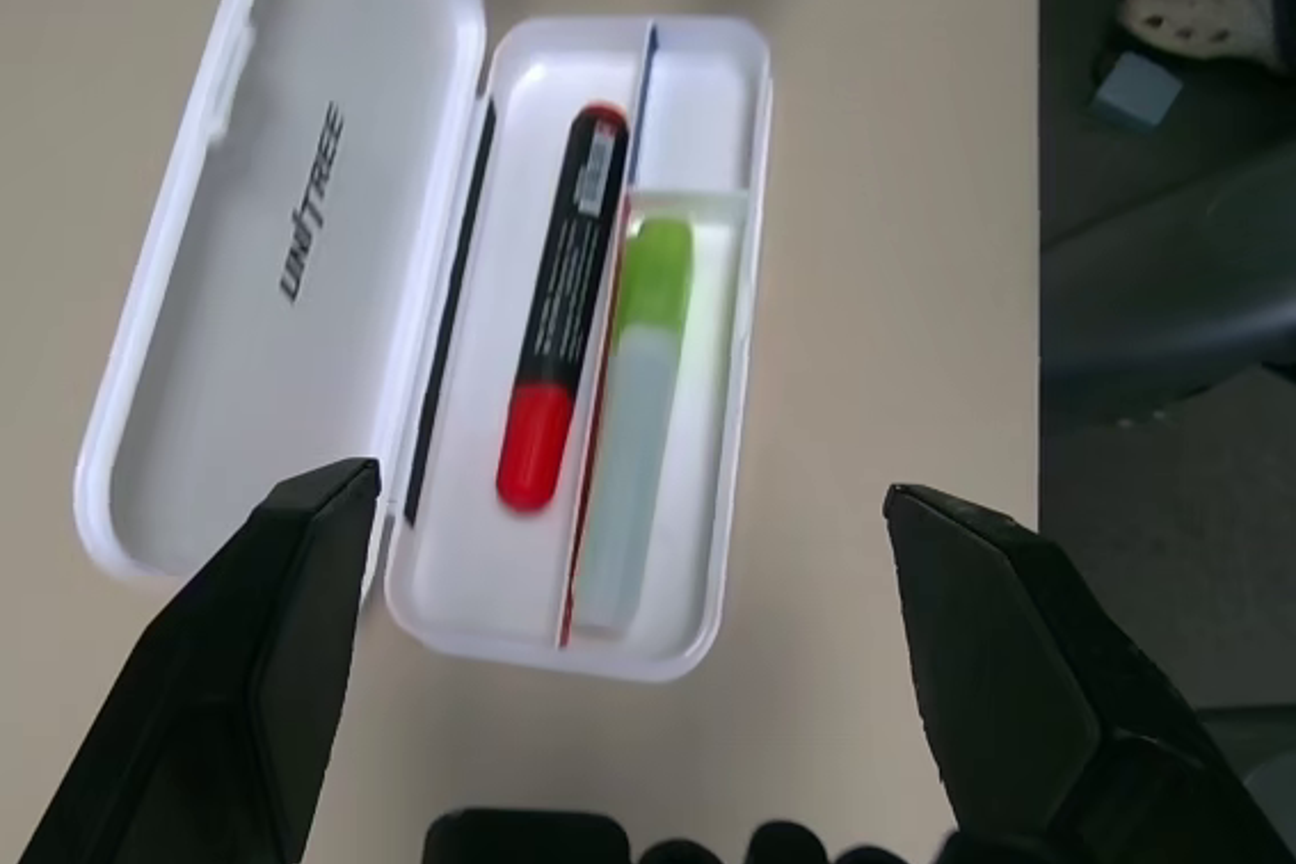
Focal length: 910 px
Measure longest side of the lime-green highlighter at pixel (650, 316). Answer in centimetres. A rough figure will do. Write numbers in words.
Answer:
Eleven centimetres
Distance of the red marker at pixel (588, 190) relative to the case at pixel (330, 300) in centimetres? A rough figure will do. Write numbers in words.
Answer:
Eight centimetres
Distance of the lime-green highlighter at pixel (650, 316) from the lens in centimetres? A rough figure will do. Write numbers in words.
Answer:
Twenty-four centimetres
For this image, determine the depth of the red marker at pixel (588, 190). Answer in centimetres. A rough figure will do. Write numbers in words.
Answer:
Twenty-six centimetres
